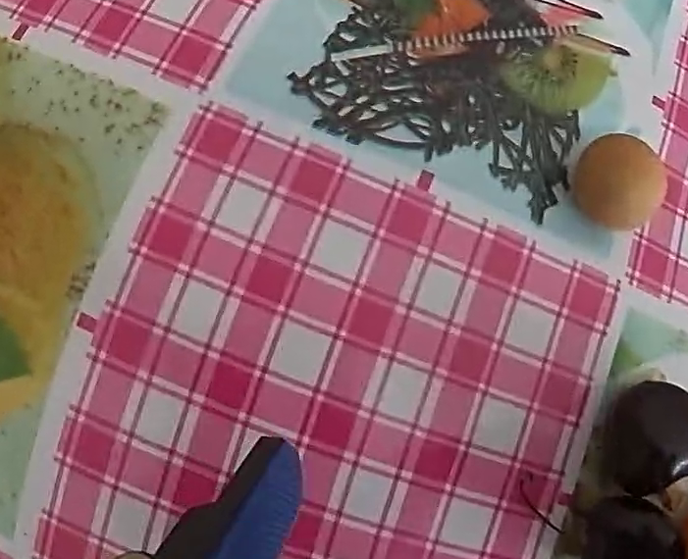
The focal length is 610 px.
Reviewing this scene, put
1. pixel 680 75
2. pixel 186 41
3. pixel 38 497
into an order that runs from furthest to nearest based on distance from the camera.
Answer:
1. pixel 680 75
2. pixel 186 41
3. pixel 38 497

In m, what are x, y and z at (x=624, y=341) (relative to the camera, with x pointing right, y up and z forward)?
(0.077, -0.018, 0.153)

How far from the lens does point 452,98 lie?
0.158 meters

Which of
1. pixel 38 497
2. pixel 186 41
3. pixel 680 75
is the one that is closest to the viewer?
pixel 38 497

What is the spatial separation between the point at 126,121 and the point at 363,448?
0.331 ft

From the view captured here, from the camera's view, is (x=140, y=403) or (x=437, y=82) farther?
(x=437, y=82)

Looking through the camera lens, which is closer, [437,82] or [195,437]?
[195,437]

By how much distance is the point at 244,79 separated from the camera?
0.496 ft

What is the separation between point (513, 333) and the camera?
0.490 feet

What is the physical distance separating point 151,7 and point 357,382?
116 millimetres

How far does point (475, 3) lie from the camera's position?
0.536 feet

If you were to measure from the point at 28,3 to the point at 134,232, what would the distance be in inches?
3.16

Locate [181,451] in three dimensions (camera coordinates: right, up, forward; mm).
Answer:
(-40, -39, 135)

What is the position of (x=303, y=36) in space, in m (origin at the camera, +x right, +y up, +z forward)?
(-0.013, 0.065, 0.155)

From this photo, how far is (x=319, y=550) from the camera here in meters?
0.135

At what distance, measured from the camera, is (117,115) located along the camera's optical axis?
145 mm

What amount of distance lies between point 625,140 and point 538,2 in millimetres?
59

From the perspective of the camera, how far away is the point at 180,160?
14.6 cm

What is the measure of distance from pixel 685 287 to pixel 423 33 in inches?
4.25

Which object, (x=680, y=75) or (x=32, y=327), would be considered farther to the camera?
(x=680, y=75)

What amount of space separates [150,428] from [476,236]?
0.309 feet

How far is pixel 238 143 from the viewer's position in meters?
0.148

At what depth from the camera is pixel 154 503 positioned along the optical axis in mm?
132
